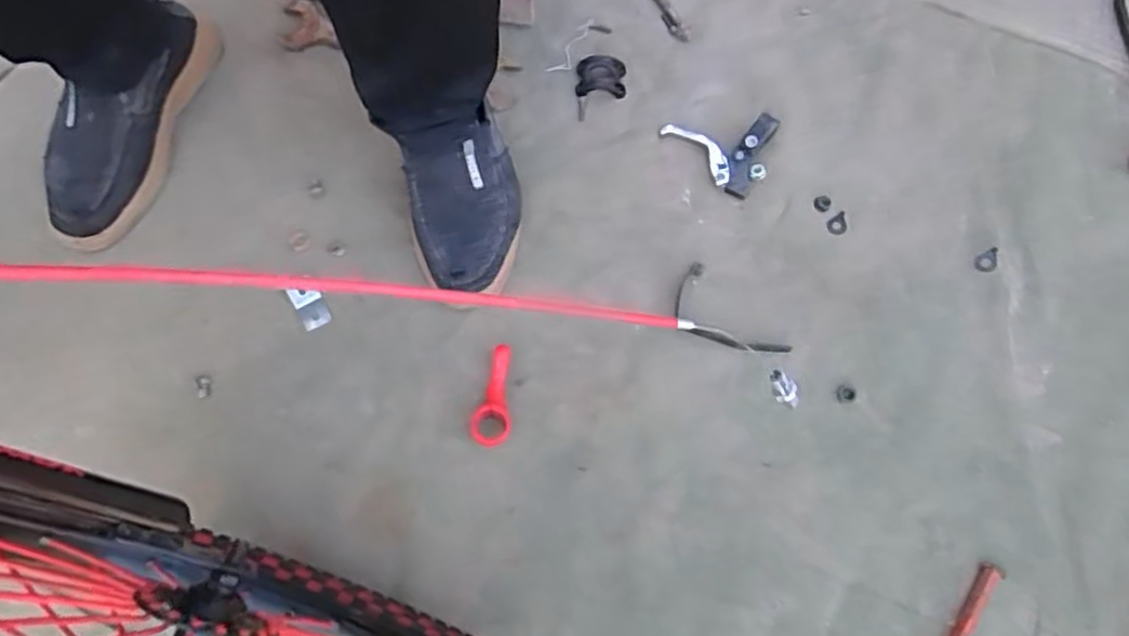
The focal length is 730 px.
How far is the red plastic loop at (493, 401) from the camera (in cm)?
63.7
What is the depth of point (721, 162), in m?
0.69
